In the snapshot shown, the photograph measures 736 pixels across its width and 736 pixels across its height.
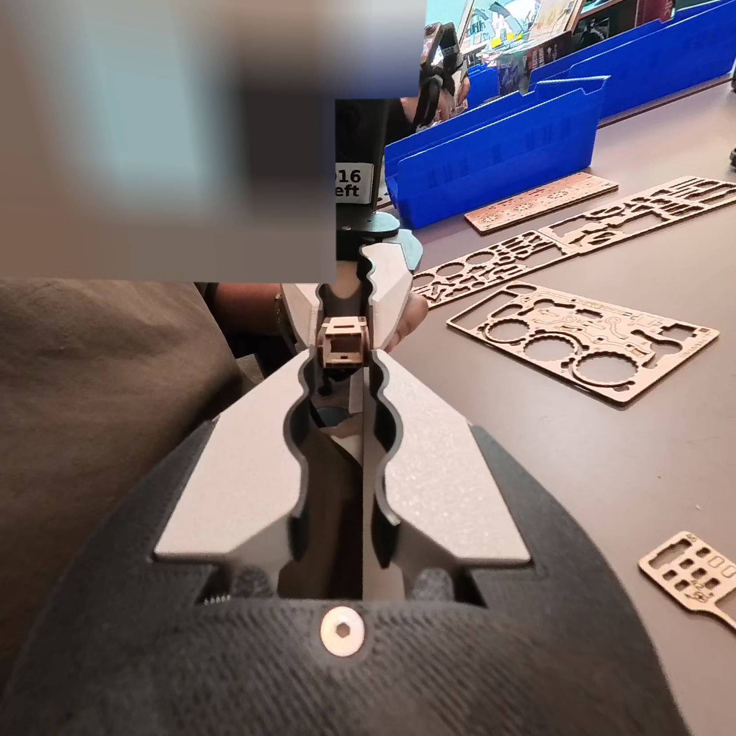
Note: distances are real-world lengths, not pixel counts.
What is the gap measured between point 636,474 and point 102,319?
0.298 metres

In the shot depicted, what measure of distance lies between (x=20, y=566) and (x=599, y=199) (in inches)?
23.72

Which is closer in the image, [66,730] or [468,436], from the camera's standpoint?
[66,730]

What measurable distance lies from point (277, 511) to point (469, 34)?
598.8 cm

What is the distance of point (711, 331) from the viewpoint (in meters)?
0.252

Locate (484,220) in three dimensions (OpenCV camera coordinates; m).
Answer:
(0.158, -0.202, 0.518)

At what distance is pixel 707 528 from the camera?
0.168 meters

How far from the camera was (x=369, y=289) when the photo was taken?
0.188 meters

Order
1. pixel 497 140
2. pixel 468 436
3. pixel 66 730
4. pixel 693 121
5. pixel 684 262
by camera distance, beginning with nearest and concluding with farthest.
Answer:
pixel 66 730
pixel 468 436
pixel 684 262
pixel 497 140
pixel 693 121

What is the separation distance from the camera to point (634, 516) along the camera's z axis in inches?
7.07

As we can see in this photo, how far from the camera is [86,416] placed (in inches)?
6.16

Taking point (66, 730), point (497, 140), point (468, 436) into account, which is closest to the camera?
point (66, 730)

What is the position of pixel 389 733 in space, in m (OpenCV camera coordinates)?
(0.002, 0.042, 0.040)

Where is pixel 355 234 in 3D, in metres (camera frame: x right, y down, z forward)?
(-0.009, -0.085, 0.234)

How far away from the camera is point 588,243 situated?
1.282 feet

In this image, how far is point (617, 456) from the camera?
0.206 m

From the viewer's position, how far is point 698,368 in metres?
0.237

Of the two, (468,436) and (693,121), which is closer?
(468,436)

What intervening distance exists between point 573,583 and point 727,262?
366 mm

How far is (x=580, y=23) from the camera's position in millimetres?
3338

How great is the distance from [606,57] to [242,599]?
95.3 centimetres

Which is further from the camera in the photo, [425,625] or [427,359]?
[427,359]

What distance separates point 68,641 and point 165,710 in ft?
0.069
